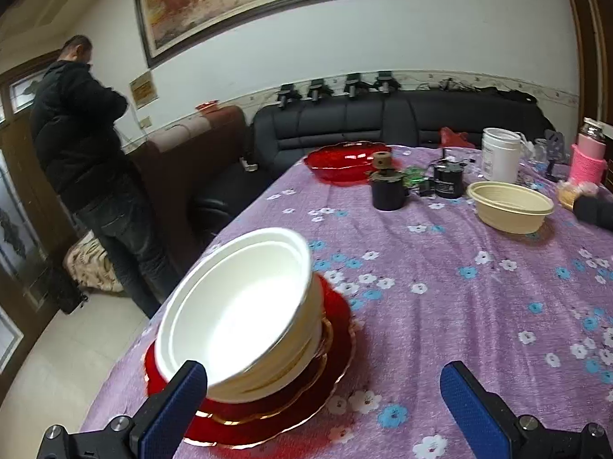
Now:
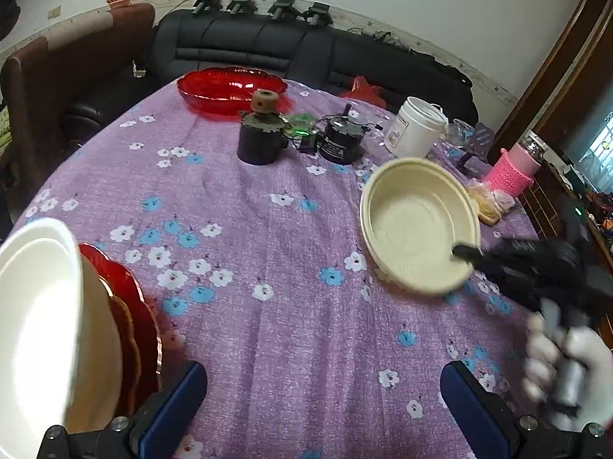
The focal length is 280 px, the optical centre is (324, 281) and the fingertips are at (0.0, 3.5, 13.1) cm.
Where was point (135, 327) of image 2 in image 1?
[328, 313]
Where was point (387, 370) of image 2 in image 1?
[524, 331]
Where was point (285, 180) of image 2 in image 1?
[415, 215]
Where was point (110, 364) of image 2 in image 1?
[313, 329]
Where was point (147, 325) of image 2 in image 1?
[340, 311]
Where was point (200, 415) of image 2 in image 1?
[379, 375]
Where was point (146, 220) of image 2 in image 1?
[316, 255]
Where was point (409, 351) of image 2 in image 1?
[540, 316]
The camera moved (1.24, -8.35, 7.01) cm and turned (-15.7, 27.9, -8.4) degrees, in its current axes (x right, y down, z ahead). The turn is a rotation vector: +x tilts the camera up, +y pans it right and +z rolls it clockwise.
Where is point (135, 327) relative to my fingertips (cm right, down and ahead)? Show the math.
Match in image 1: (328, 313)
Lens distortion: too large to triangulate
Depth by eye ≈ 15.9 cm
Right of the camera ≈ -13.0 cm
Down from the camera ≈ 3.2 cm
Offset = (right, down, depth) - fingertips = (-13.0, 3.2, 15.9) - (0.0, 3.5, 13.1) = (-13.0, -0.3, 2.8) cm
Between the fingers? no
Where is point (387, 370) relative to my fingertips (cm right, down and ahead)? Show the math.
Match in image 1: (524, 331)
Lens distortion: too large to triangulate
Depth by eye ≈ 23.8 cm
Right of the camera ≈ 5.7 cm
Down from the camera ≈ 8.0 cm
Offset = (right, down, depth) - fingertips = (5.7, 8.0, 23.8) - (0.0, 3.5, 13.1) = (5.7, 4.5, 10.7) cm
Between the fingers? no
